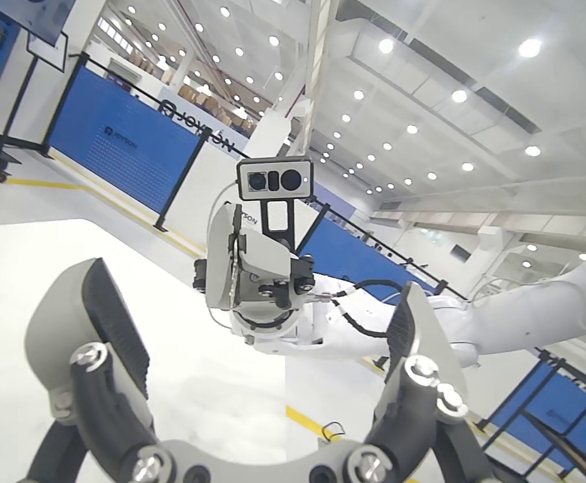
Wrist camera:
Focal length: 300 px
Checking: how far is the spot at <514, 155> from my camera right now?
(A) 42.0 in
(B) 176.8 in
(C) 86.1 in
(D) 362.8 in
B
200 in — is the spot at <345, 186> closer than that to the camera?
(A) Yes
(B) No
B
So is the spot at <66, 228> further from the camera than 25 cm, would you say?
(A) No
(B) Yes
B
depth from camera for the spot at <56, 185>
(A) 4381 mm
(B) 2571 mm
B
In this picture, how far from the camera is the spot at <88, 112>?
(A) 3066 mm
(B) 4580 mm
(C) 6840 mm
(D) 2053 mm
A
